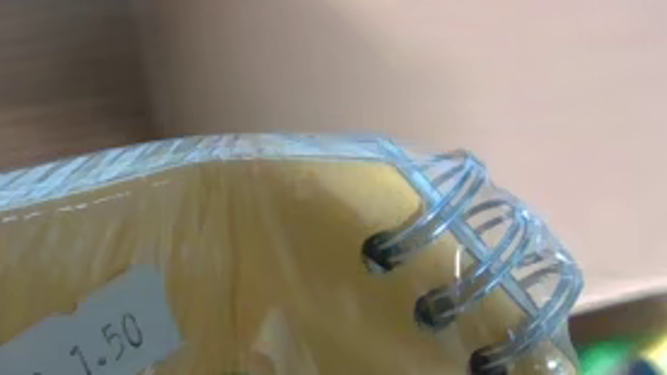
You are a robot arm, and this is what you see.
Along the camera's viewing axis, the spot at pixel column 177, row 339 is 7.6 centimeters out.
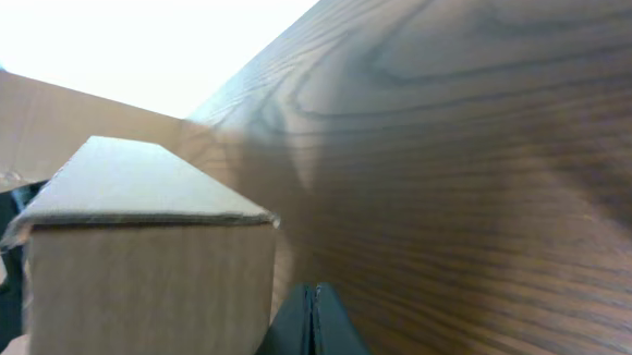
Along the camera's viewing axis, the spot at pixel column 116, row 64 is 62.4 centimeters out.
